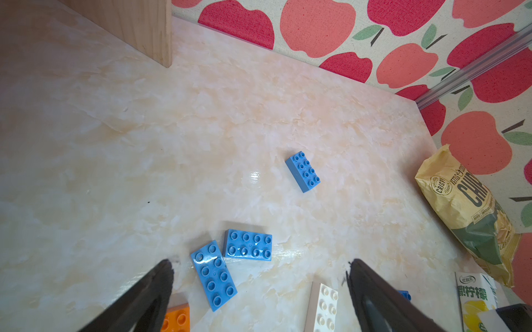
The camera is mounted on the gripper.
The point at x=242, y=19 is 1.9 centimetres above the work surface.
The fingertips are 17.3 centimetres off the work surface.
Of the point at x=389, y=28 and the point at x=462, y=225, the point at x=462, y=225 is lower.
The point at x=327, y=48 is 3.1 centimetres above the work surface.
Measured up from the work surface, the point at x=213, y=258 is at 1.9 centimetres.
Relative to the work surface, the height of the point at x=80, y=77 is 0.0 centimetres.
